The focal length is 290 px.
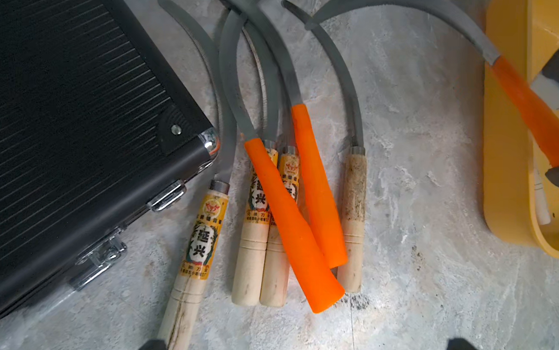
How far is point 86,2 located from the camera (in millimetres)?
197

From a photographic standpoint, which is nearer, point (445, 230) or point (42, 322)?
point (42, 322)

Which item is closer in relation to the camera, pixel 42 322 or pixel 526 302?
pixel 42 322

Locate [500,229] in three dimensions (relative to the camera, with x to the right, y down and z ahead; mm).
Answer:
(265, 61, 320)

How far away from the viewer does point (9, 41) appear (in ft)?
0.605

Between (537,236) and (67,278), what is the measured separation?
415 mm

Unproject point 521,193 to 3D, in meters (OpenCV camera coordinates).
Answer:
(0.261, 0.019, 0.286)

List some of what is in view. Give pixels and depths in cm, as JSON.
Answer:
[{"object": "held sickle", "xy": [532, 110], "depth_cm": 23.0}, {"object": "black ribbed case", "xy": [32, 101], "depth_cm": 18.3}]

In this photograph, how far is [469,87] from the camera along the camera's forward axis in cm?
36.7

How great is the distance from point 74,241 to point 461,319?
0.390 meters

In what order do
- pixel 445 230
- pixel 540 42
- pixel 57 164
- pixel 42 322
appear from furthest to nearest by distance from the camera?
pixel 540 42 > pixel 445 230 > pixel 42 322 > pixel 57 164

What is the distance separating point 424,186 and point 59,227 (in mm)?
335

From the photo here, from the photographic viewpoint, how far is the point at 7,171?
17.6 cm

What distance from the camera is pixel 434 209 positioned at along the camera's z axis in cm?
33.0

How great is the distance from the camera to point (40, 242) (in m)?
0.176

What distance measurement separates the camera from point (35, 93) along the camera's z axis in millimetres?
184

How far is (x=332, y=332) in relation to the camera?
0.916 ft

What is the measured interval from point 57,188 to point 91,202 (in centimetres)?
1.9
